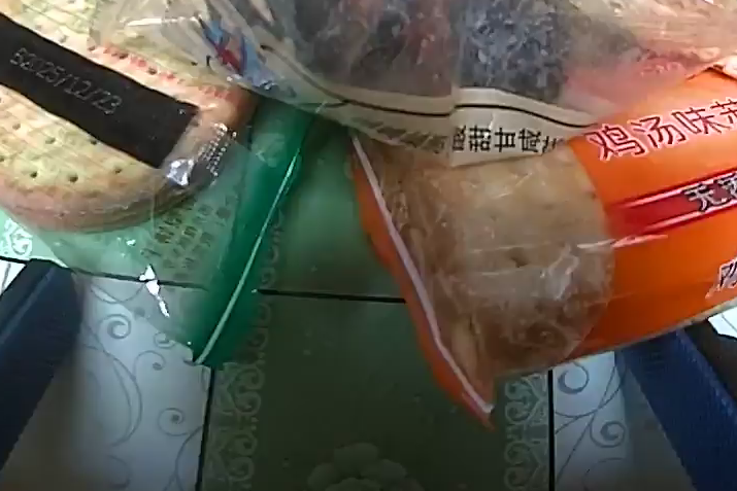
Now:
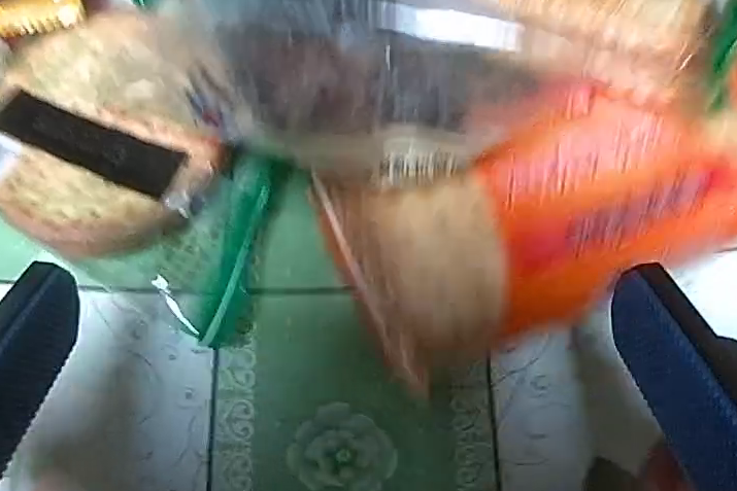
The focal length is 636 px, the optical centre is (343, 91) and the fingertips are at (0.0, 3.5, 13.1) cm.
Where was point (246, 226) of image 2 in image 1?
[265, 208]
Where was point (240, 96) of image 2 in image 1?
[275, 27]
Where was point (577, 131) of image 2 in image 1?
[694, 115]
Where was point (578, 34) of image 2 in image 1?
out of view
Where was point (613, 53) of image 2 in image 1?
out of view
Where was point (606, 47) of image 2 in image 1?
[731, 16]
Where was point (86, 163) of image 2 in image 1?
[69, 112]
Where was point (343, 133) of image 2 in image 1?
[408, 88]
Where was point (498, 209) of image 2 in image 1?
[601, 199]
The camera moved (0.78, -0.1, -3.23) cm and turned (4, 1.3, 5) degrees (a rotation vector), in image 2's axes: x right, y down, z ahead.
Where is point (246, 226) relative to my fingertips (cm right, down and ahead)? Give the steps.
Match in image 1: (265, 208)
Lens distortion: small
Corrected for the turn = (265, 208) rotated by (-4, -1.3, -5) degrees = (262, 262)
Disparity in y = 262 - 226 = 36 px
Pixels from centre = 262 - 91 = 171 px
Depth = (focal length * move down - pixels from centre * move ahead) / disparity = (636 * (-0.1) - 171 * (-3.23)) / 36 = (-63.6 - (-552.33)) / 36 = 488.73 / 36 = 13.6 cm
Right of the camera = (x - centre x) * depth / focal length = (246 - 343) * 13.6 / 636 = -2.1 cm
Down from the camera = (y - centre y) * depth / focal length = (226 - 91) * 13.6 / 636 = 2.9 cm
Offset = (right, down, depth) - fingertips = (-2.1, 2.9, 13.6) - (0.0, 3.5, 13.1) = (-2.1, -0.6, 0.5) cm
Would the fingertips close on that exact spot? maybe
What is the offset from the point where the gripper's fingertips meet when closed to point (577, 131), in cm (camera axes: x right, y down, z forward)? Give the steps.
Match in image 1: (694, 115)
Lens distortion: too large to triangulate
Depth by eye ~ 12.9 cm
Right of the camera ~ 5.0 cm
Down from the camera ~ 0.9 cm
Offset = (right, down, depth) - fingertips = (5.0, 0.9, 12.9) - (0.0, 3.5, 13.1) = (5.0, -2.6, -0.2) cm
Would the fingertips close on that exact spot? no
